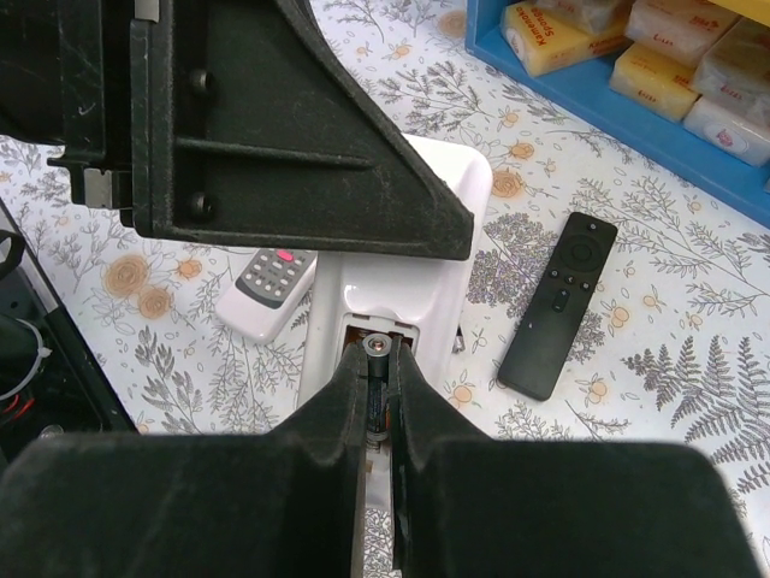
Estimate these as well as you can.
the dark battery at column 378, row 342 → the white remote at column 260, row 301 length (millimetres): 238
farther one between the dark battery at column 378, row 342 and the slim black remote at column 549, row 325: slim black remote
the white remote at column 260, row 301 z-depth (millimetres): 361
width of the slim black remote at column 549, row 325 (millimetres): 36
